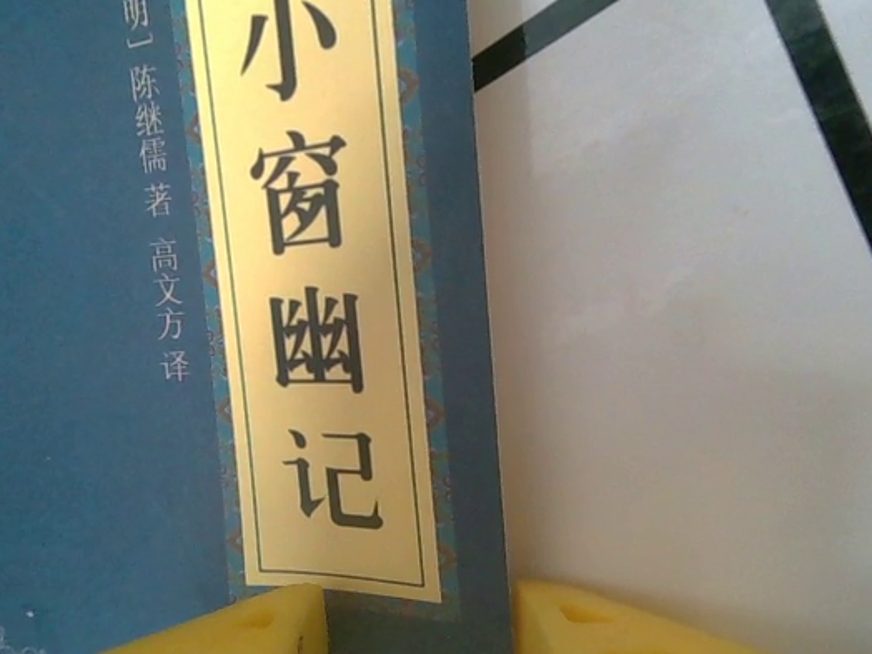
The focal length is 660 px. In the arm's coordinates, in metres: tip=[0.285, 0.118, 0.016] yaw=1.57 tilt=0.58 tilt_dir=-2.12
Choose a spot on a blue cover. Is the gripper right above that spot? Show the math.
Blue cover: pixel (55, 335)
Going straight down, the gripper lands at: (418, 617)
Gap right in the picture ≈ -0.059 m
Gap up in the picture ≈ 0.040 m
Picture right, in the arm's axes = (cos(yaw), sin(yaw)) = (cos(1.57), sin(1.57)) = (0.001, 1.000)
Picture up, in the arm's axes = (-sin(yaw), cos(yaw)) = (-1.000, 0.001)
Move = gap right × picture right + gap up × picture up = -0.059 × (0.001, 1.000) + 0.040 × (-1.000, 0.001) = (-0.040, -0.059) m
Target = tip + move = (0.285, 0.118) + (-0.040, -0.059) = (0.245, 0.059) m
Length of the move = √((-0.040)² + (-0.059)²) = 0.071 m
Lined up (within 0.02 m)? 0.071 ≥ 0.02, so no
